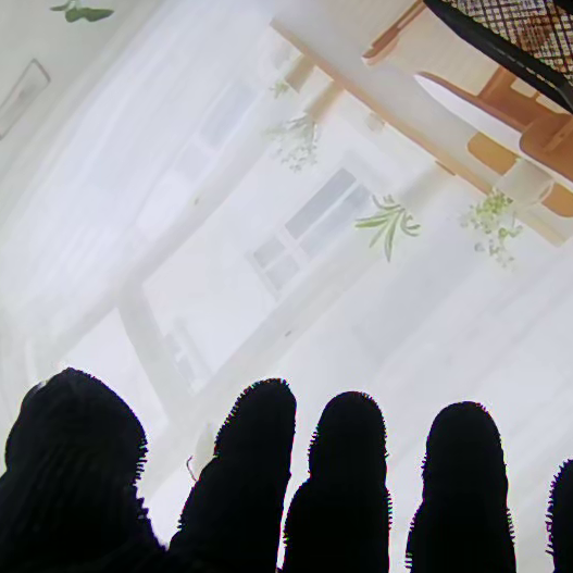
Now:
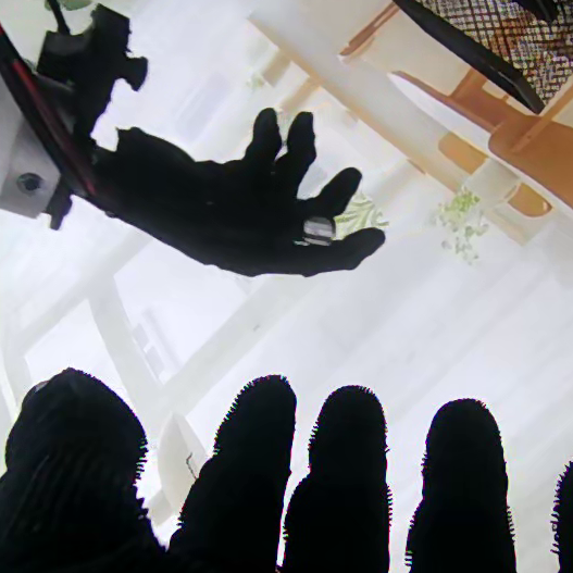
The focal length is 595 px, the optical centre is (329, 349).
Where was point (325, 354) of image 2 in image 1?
[359, 360]
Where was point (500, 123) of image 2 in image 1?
[532, 122]
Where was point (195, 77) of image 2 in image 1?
[218, 84]
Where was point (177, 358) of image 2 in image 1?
[209, 366]
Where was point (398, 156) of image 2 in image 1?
[426, 158]
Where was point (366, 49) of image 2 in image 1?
[391, 50]
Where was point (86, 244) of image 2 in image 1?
[114, 253]
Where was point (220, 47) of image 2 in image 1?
[242, 53]
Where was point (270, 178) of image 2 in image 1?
moved
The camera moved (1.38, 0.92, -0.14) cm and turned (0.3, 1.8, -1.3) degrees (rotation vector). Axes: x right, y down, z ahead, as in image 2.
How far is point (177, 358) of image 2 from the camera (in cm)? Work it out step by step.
Same point in image 1: (209, 366)
Lens distortion: small
With the camera's turn undone = (209, 366) rotated by (-0.3, -1.8, 1.3) degrees = (189, 366)
Shift in x = 189 - 177 = 12 px
Pixels from centre = 189 - 329 = -140 px
Depth = (focal length * move right - pixels from centre * move ahead) / shift = (595 * 1.38 - (-140) * (-0.14)) / 12 = (821.1 - 19.6) / 12 = 801.5 / 12 = 66.8 cm
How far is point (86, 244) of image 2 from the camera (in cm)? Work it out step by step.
Same point in image 1: (114, 253)
Lens distortion: small
With the camera's turn undone = (114, 253) rotated by (-0.3, -1.8, 1.3) degrees = (95, 250)
Shift in x = 95 - 86 = 9 px, too small to triangulate
Depth by eye ≈ 81.0 cm
